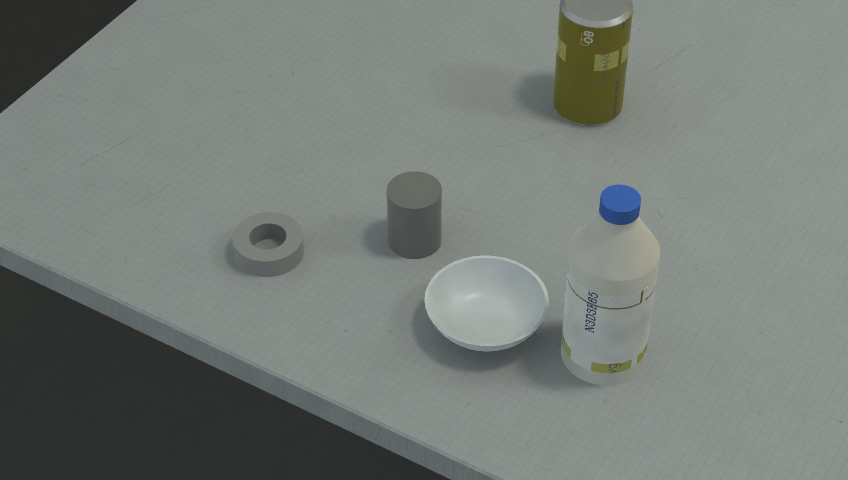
Question: Is the cylinder seen at (414, 215) less than 9 feet from the camera?
A. No
B. Yes
Answer: B

Question: Checking: how far is the bowl seen at (486, 302) from my camera right now?
A. 2.0 feet
B. 4.4 feet
Answer: B

Question: Give me the range from the camera to the can seen at (591, 59).
A. 4.7 feet
B. 2.8 feet
Answer: A

